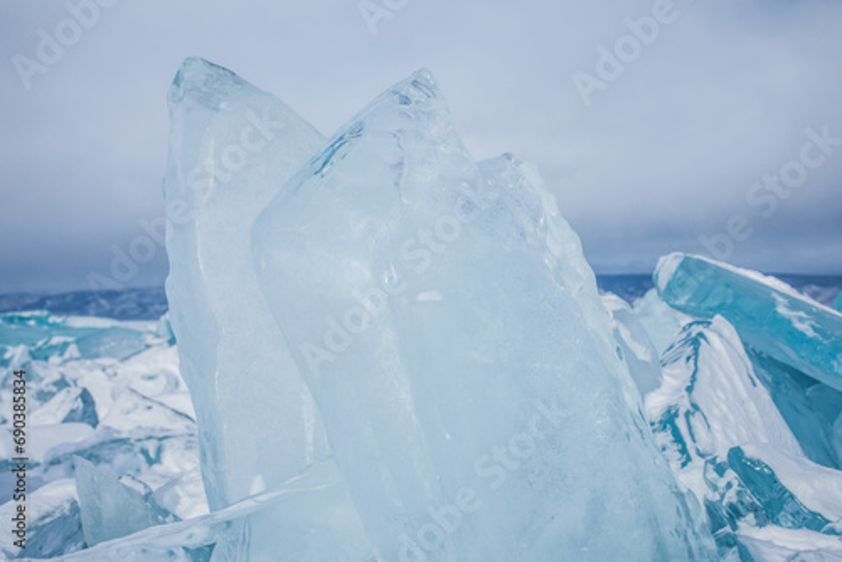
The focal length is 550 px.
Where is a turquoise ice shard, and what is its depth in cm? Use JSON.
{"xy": [226, 285], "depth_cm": 134.2}
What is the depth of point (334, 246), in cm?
99.6
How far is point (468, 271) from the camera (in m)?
1.012
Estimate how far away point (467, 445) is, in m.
0.978
